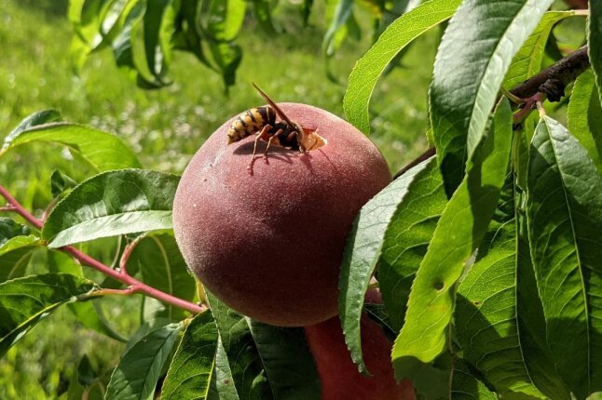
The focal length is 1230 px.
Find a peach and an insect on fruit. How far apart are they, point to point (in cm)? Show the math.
Peach: at (276, 217), depth ≈ 36.2 cm
Insect on fruit: at (273, 129), depth ≈ 38.5 cm
Offset in the image plane ≈ 2.7 cm
Depth offset = 38.5 - 36.2 = 2.3 cm
Distance = sqrt(offset in the image plane^2 + depth offset^2) = sqrt(2.7^2 + 2.3^2) = 3.5 cm
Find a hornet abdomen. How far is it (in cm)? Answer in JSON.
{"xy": [251, 123], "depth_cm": 38.1}
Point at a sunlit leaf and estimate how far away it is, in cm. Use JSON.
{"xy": [454, 247], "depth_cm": 33.3}
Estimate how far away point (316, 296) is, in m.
0.369
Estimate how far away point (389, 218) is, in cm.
34.3
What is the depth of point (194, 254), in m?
0.377
